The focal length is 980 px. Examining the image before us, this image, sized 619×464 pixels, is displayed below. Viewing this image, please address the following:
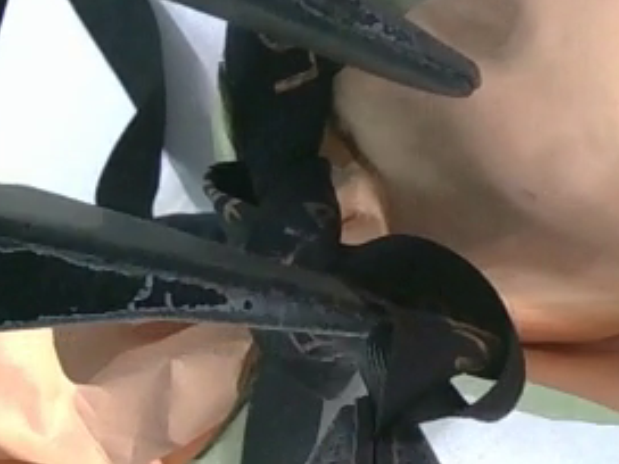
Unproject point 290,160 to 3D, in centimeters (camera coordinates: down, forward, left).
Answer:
(-1.3, 18.7, 0.3)

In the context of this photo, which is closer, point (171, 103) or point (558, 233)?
point (558, 233)

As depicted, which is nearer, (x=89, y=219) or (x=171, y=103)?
(x=89, y=219)

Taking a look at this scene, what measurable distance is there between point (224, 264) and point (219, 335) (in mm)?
81

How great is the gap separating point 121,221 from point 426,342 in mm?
45

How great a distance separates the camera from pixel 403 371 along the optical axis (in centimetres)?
13.0

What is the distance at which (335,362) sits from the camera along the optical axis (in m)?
0.161

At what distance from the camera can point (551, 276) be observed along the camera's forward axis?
0.168 m

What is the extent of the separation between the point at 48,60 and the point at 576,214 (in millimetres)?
225

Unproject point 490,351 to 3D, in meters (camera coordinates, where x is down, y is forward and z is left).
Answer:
(0.017, 0.139, -0.026)

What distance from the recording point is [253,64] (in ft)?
0.618

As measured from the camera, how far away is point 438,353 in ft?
0.434

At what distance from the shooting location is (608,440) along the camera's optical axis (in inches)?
9.22

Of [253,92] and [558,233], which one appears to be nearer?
[558,233]

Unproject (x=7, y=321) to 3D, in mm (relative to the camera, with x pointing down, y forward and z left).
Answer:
(11, 120, 36)

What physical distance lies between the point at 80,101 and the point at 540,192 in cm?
20.3

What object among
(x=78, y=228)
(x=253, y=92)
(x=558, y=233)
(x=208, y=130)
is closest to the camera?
(x=78, y=228)

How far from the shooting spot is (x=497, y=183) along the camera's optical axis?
166mm

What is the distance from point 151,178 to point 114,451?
10.8 cm

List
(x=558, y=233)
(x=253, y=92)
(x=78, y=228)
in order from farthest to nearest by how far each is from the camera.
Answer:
(x=253, y=92) > (x=558, y=233) > (x=78, y=228)

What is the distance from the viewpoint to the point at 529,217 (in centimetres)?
16.4

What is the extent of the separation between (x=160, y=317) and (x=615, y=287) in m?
0.079

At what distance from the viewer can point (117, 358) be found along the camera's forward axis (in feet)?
0.684
